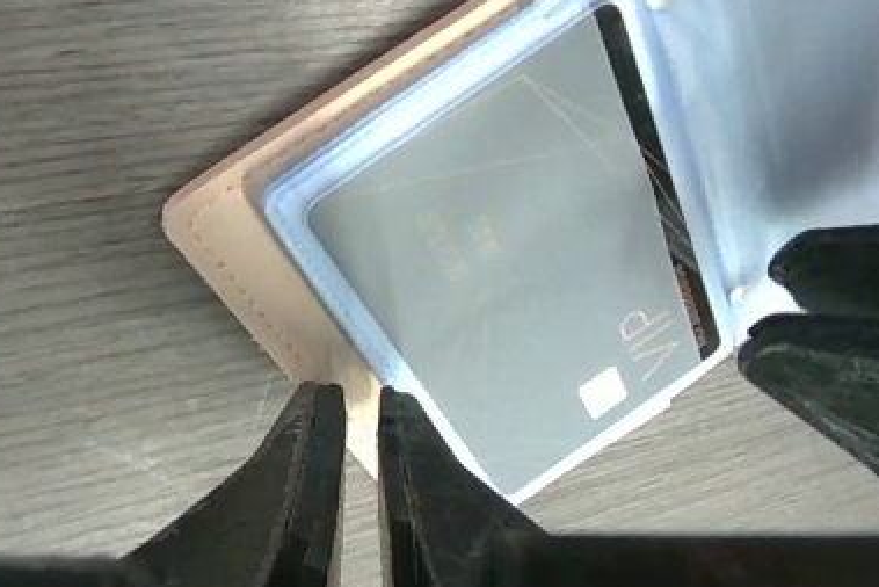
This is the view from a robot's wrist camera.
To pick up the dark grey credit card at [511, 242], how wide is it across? 5.5 cm
